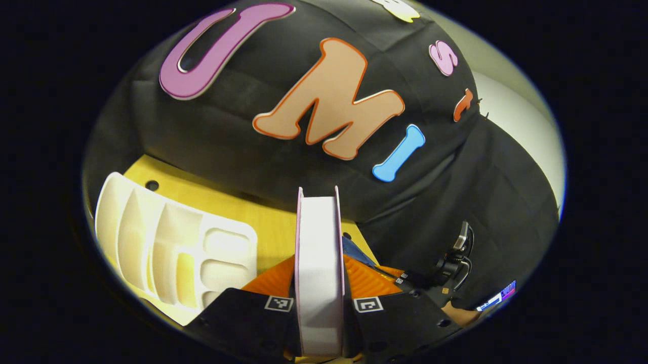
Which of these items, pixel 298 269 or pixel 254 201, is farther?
pixel 254 201

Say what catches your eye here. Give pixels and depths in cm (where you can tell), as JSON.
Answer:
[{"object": "pink-covered book", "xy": [319, 273], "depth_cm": 9.4}, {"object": "white bookshelf", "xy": [172, 247]}, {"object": "bag", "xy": [357, 253]}]

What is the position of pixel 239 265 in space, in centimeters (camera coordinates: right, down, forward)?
(-15.1, 16.1, 22.5)

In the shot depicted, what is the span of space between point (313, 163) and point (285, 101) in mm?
229

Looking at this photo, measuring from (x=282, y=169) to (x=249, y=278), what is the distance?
0.34 metres

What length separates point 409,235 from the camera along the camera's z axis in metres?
0.77

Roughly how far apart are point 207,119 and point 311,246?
0.36 meters

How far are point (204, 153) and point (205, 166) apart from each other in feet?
0.17

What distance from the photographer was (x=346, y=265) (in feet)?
0.37

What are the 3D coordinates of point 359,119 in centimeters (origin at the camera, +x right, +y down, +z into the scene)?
(9.2, -19.7, 38.7)

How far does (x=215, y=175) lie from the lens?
40.7 cm

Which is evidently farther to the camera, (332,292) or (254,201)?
(254,201)

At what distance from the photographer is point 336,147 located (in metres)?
0.45

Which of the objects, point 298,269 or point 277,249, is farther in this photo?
point 277,249

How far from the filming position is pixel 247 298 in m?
0.06

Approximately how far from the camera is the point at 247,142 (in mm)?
350

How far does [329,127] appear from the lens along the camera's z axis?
1.249 feet

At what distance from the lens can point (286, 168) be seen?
0.46m
